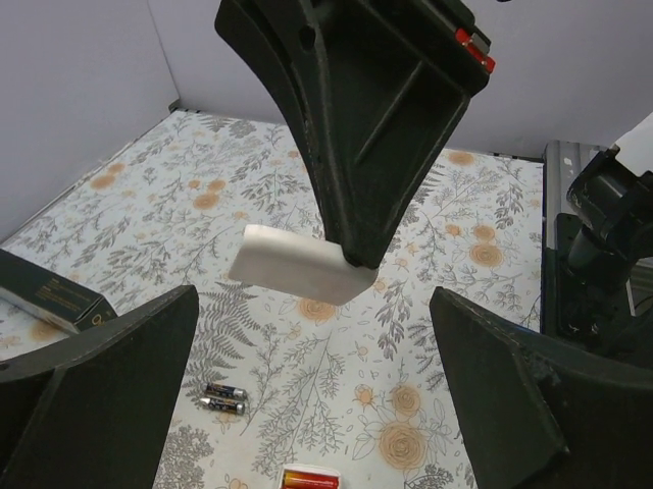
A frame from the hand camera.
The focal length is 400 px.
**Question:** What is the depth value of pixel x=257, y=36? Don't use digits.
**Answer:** Sixteen centimetres

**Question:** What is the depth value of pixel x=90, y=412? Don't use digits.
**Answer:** Eight centimetres

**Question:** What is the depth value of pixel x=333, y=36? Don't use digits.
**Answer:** Fifteen centimetres

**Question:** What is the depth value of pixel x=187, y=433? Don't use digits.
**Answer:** Thirty-seven centimetres

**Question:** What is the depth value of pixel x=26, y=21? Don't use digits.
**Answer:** Fifty-seven centimetres

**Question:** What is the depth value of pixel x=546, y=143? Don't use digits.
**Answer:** Sixty-six centimetres

